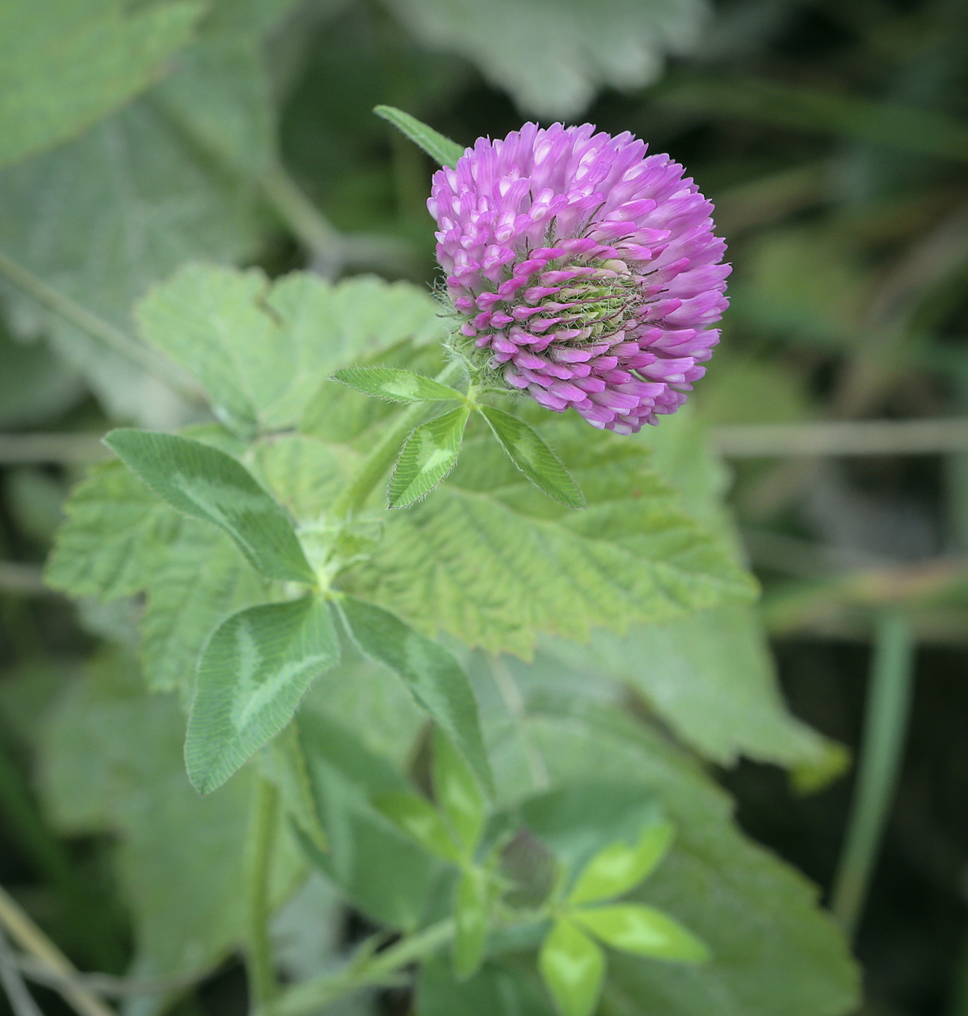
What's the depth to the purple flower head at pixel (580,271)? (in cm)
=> 13.5 centimeters
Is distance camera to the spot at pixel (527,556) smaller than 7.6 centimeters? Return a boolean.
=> false
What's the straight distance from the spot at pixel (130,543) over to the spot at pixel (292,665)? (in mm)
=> 30 millimeters
